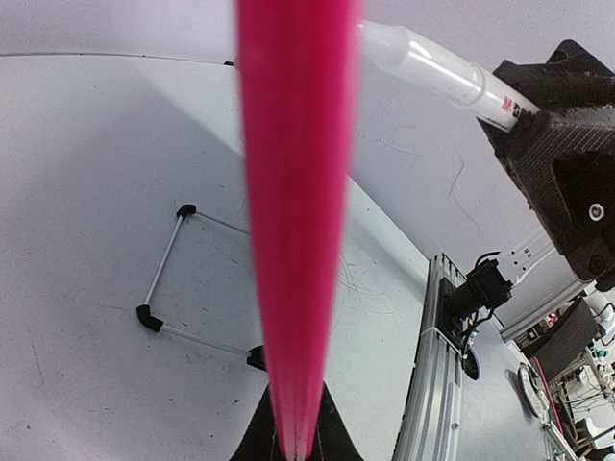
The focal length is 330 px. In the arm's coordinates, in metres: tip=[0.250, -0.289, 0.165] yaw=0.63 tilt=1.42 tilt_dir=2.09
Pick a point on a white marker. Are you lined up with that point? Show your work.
White marker: pixel (398, 50)
Going straight down, the gripper lands at: (159, 455)
Error right in the image ≈ -0.042 m (measured parallel to the ground, though from here the point appears right of the landing spot)
Error up in the image ≈ 0.005 m
Image right, in the arm's axes = (cos(yaw), sin(yaw)) = (cos(0.63), sin(0.63)) = (0.808, 0.589)
Image up, in the arm's axes = (-sin(yaw), cos(yaw)) = (-0.589, 0.808)
Move = error right × image right + error up × image up = -0.042 × (0.808, 0.589) + 0.005 × (-0.589, 0.808) = (-0.037, -0.021) m
Target = tip + move = (0.250, -0.289) + (-0.037, -0.021) = (0.213, -0.310) m
Distance to move = √((-0.037)² + (-0.021)²) = 0.043 m
Lined up (within 0.02 m)? 0.043 ≥ 0.02, so no
